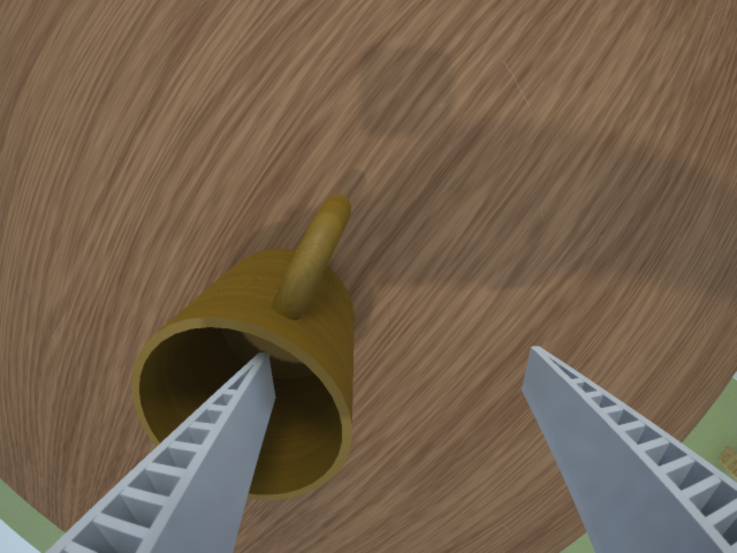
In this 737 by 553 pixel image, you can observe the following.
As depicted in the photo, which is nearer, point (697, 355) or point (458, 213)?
point (458, 213)

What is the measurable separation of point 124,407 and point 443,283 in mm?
224

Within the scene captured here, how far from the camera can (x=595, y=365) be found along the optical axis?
200 mm

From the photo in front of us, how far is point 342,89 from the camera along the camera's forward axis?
153 mm

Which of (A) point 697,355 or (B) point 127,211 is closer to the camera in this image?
(B) point 127,211

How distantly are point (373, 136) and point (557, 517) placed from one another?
34.2 cm

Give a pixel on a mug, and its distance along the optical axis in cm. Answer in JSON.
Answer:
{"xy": [221, 353], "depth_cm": 17.3}

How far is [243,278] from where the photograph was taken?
12.6 cm

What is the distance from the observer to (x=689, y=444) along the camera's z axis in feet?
4.686

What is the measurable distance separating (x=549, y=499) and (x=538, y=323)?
0.578ft

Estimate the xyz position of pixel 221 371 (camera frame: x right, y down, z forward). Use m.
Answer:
(-0.072, 0.047, 0.165)

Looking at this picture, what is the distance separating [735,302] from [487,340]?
9.53 inches

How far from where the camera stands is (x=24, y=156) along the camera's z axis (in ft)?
0.491

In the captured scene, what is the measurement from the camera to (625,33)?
0.462 ft

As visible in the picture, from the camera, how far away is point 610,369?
202mm

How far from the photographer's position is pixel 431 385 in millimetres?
198

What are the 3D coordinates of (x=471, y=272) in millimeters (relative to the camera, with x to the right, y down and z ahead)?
(52, -2, 179)
